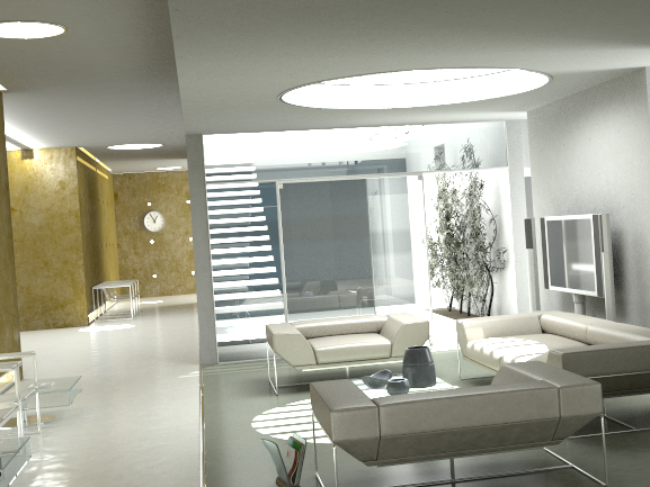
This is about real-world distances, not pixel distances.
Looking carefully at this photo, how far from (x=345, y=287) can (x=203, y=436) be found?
4673mm

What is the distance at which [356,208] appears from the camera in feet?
39.5

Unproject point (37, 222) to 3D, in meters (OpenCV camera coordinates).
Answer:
(-5.19, -0.39, 18.57)

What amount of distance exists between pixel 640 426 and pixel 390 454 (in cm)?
231

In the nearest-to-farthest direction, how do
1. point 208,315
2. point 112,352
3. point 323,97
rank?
point 323,97 → point 208,315 → point 112,352

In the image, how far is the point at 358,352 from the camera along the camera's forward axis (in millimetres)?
9267

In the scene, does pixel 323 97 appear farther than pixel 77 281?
No

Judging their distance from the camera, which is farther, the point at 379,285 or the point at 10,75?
the point at 379,285

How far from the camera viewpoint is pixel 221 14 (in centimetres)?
547

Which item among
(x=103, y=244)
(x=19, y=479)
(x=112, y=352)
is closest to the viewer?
(x=19, y=479)

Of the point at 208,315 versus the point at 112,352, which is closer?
the point at 208,315

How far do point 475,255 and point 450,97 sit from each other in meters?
3.18

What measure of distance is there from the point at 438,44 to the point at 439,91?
3440 mm

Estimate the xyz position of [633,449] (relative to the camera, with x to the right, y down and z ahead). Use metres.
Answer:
(1.92, 1.28, 6.10)

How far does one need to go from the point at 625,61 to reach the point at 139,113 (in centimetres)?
810

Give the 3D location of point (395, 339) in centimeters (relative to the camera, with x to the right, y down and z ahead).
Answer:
(67, 90, 933)

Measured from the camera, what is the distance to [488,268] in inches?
508

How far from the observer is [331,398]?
543 centimetres

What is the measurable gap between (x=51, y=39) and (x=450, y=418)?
550cm

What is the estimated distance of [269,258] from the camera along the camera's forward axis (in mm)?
11942

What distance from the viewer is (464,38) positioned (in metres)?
6.59

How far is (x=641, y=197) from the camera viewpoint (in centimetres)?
859

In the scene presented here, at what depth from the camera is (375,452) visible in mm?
5238
